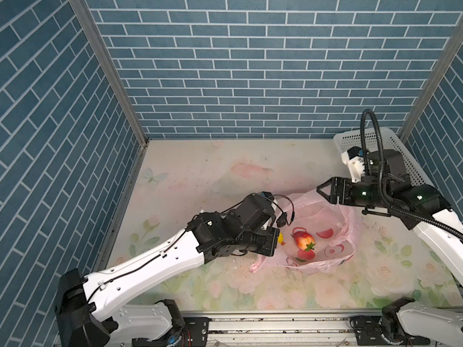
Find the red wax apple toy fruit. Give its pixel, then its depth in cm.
(304, 241), 88.2 cm
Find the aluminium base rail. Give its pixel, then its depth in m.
(284, 331), 0.765 m
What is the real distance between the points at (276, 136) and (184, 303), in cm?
78.2
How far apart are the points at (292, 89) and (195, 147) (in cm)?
50.2
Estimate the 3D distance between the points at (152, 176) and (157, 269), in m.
0.73
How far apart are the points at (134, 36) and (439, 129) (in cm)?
114.2
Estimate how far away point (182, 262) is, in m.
0.47
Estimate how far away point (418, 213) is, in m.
0.48
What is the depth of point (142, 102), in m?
1.12
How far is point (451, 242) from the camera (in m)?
0.45
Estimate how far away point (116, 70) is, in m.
1.00
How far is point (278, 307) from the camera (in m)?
0.80
